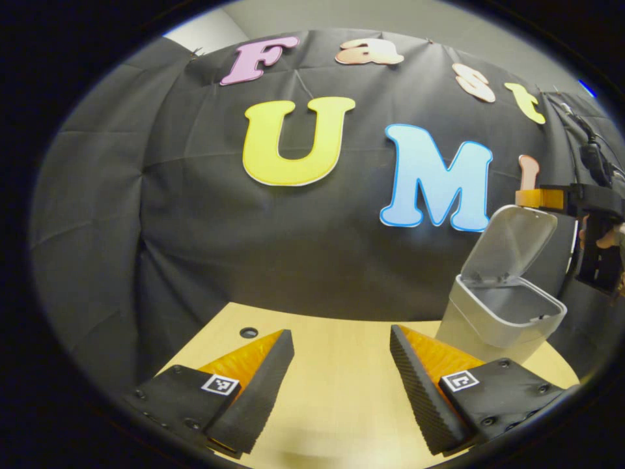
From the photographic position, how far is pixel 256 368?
8.8 cm

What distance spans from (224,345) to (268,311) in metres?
0.24

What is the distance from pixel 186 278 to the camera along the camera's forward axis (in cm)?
71.1

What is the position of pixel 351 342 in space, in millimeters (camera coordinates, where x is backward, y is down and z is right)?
(-531, 360, 107)

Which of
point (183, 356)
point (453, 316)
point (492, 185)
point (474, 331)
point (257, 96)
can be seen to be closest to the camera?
point (474, 331)

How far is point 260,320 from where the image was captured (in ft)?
2.08

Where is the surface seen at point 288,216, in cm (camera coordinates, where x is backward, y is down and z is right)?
(-59.1, -5.8, -6.9)

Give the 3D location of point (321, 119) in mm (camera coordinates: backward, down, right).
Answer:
(-531, -385, 16)

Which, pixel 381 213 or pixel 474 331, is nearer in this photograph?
pixel 474 331

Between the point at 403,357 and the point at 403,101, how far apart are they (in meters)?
0.71

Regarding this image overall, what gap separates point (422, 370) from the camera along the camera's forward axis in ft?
0.24

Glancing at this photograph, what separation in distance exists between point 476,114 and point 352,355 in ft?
3.10

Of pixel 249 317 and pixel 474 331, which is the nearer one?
pixel 474 331

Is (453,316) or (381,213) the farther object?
(381,213)

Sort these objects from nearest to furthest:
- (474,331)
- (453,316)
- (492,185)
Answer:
(474,331) → (453,316) → (492,185)

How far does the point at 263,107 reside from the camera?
21.75 inches

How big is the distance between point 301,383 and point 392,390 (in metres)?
0.21

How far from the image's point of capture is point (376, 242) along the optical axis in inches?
21.94

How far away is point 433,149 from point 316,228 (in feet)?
1.42

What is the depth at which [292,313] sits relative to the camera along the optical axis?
68.6 cm

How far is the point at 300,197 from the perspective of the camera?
576 mm

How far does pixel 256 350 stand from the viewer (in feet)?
0.36

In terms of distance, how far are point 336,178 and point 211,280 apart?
58.8cm
